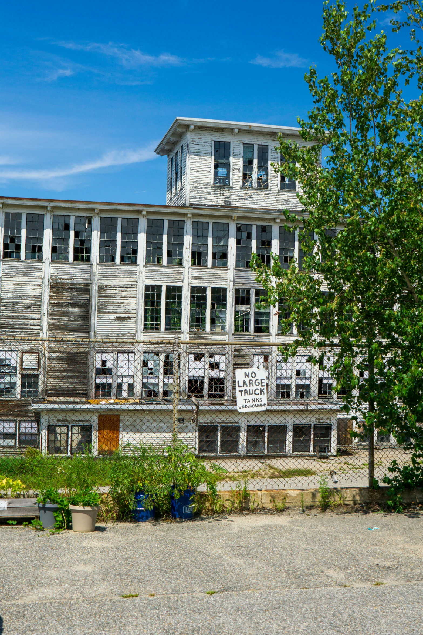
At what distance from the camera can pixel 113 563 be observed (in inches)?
241

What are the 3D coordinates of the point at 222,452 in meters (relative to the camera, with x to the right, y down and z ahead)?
(0.54, 6.39, 25.53)

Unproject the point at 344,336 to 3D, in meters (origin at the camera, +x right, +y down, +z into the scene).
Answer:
(2.16, 0.30, 8.77)

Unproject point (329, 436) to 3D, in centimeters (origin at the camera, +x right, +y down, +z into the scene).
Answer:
(689, 695, 3164)

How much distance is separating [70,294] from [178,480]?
23.2 metres

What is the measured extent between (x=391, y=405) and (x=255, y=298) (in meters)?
23.6

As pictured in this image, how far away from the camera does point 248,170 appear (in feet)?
108

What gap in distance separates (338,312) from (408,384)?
1.92 meters

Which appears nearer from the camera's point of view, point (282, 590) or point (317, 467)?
point (282, 590)

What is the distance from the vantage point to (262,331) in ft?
105

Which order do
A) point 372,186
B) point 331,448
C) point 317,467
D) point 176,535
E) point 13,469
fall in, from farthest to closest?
point 317,467, point 331,448, point 13,469, point 372,186, point 176,535

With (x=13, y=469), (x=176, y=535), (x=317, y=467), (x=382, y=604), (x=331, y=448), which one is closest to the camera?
(x=382, y=604)

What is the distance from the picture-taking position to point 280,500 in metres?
8.49

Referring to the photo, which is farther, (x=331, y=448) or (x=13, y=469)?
(x=331, y=448)

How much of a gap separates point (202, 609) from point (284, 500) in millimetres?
3622

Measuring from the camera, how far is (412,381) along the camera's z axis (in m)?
8.04

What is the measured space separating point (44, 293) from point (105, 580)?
25.4m

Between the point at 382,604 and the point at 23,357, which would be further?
the point at 23,357

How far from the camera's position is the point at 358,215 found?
9312 mm

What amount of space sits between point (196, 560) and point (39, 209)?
27010 mm

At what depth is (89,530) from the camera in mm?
7254

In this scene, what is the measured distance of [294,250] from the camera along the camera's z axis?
32.5 meters

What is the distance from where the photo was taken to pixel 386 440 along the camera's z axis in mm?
27312
